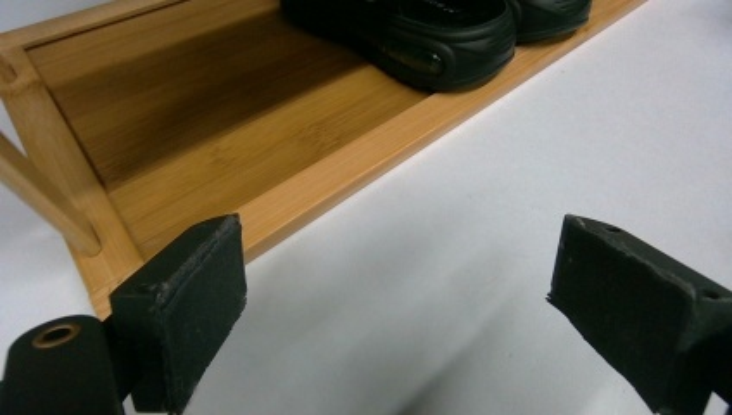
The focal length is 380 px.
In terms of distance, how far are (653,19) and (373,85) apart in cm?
23.0

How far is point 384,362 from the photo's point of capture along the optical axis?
0.134m

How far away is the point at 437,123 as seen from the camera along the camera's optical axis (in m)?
0.193

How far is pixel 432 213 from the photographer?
172 millimetres

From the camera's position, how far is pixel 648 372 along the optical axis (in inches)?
2.74

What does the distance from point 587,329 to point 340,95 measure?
0.168 metres

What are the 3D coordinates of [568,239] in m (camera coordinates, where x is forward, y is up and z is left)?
(0.089, -0.008, -0.048)

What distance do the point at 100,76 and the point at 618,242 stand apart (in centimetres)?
26.2

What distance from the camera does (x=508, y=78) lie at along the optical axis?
218 mm

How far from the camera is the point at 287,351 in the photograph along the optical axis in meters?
0.136

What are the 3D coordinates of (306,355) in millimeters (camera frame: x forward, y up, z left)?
(135, -53, 22)

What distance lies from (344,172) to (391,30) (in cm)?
8.6

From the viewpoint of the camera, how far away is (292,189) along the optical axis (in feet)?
0.544

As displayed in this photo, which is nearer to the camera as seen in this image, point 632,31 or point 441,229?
point 441,229

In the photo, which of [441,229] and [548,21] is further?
[548,21]

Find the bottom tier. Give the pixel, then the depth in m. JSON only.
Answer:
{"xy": [363, 165], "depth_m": 0.175}

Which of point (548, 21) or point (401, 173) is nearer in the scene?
point (401, 173)

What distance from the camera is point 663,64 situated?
245 mm
